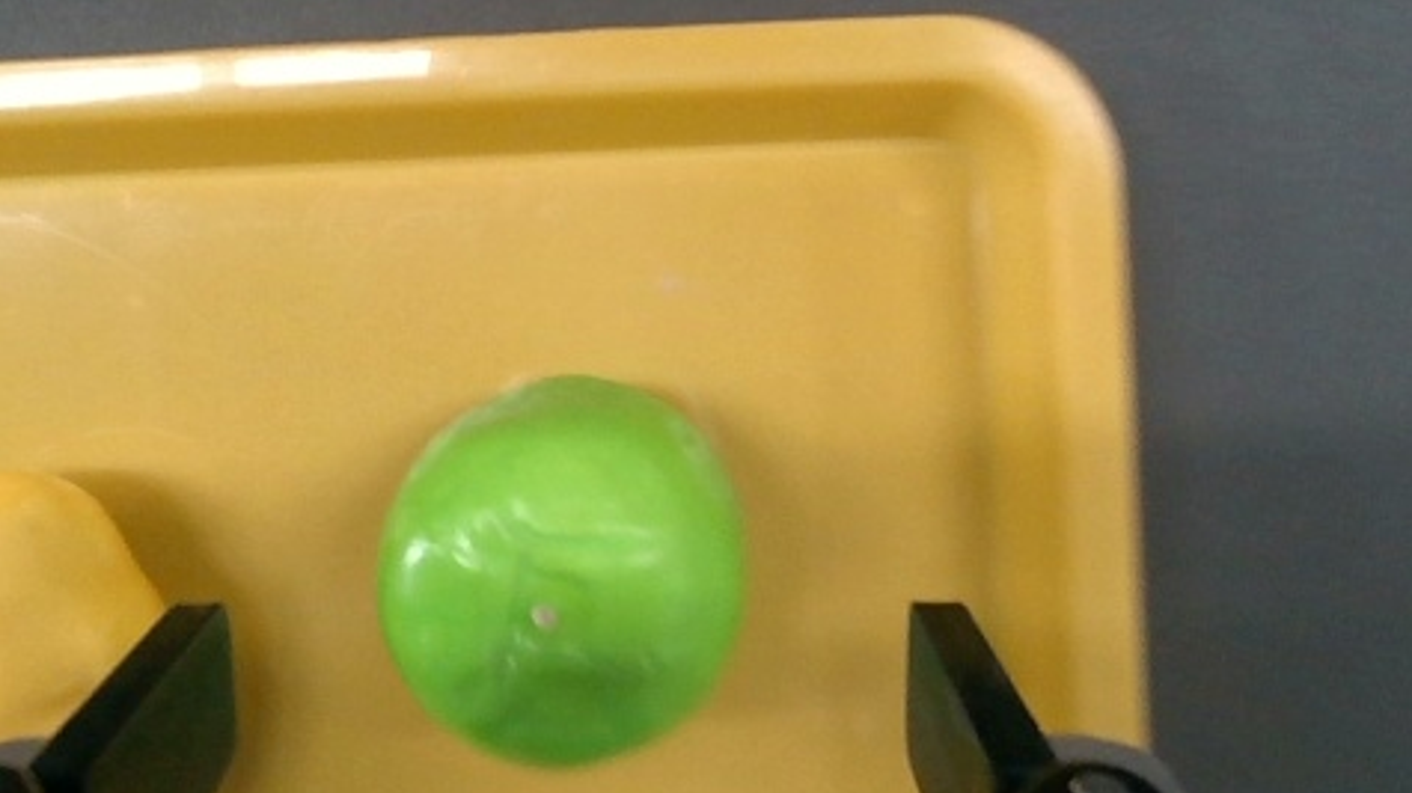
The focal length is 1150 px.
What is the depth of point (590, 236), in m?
0.28
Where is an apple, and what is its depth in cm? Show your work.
Position in the image: (560, 568)
Opposite edges: (387, 644), (737, 504)
Apparent size = sqrt((737 - 387)**2 + (644 - 504)**2) = 377 px
True size ~ 7.2 cm
Distance from the camera = focal length * true size / apparent size = 1150 * 7.2 / 377 = 22.0 cm
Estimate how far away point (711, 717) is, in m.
0.28
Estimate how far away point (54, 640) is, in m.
0.23
